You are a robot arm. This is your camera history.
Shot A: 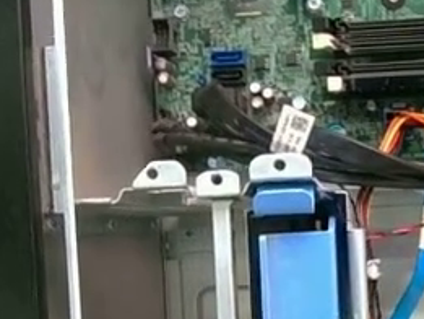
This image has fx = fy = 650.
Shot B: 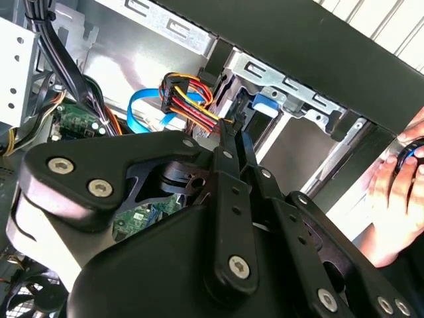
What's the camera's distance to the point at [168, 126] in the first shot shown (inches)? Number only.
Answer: 12.0
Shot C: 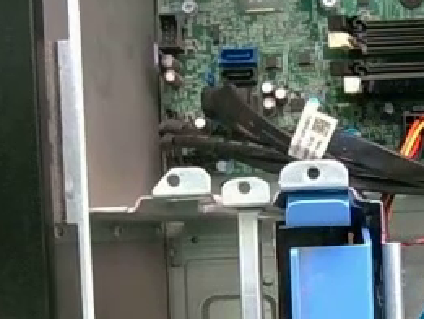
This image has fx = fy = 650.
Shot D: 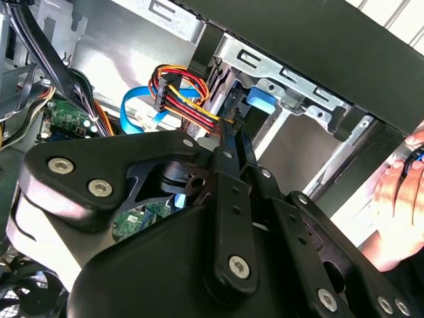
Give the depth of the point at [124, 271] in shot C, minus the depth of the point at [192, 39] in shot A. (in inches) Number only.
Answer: -2.9
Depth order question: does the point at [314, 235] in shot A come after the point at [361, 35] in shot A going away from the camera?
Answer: No
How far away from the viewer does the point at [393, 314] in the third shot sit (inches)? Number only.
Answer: 6.5
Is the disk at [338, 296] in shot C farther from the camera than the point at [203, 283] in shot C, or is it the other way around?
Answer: point at [203, 283] in shot C
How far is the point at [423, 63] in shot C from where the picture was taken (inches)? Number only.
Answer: 11.4
